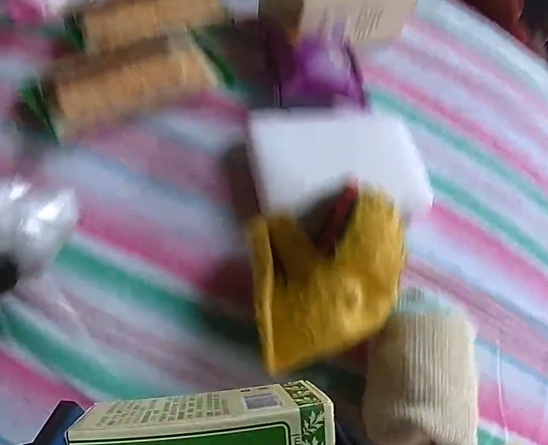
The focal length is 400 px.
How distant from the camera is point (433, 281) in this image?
208mm

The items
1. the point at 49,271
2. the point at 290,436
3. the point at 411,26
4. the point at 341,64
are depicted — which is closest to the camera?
the point at 290,436

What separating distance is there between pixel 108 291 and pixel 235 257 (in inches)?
2.42

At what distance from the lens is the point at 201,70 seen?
214mm

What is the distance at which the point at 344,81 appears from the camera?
23.1 centimetres

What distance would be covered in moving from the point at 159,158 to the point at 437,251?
0.160 meters

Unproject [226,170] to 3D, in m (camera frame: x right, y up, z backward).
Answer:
(-0.024, 0.028, -0.208)

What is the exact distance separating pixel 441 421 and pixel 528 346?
0.116 meters

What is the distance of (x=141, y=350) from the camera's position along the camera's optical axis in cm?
16.2

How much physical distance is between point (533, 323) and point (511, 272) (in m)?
0.035

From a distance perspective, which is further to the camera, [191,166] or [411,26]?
[411,26]

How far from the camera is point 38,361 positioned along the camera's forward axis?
150 millimetres

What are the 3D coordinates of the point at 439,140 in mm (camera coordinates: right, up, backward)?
(112, 58, -252)

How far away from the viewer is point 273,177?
7.57 inches

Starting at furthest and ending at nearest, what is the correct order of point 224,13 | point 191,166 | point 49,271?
point 224,13 → point 191,166 → point 49,271

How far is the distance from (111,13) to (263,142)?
0.443ft

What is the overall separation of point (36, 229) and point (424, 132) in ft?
0.763

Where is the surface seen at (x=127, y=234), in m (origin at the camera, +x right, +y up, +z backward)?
(-0.069, -0.005, -0.183)

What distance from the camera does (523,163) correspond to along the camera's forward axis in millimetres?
266

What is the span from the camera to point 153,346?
164 mm

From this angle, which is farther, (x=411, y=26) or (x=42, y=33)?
(x=411, y=26)

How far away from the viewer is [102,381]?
0.153 m

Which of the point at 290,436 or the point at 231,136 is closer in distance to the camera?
the point at 290,436
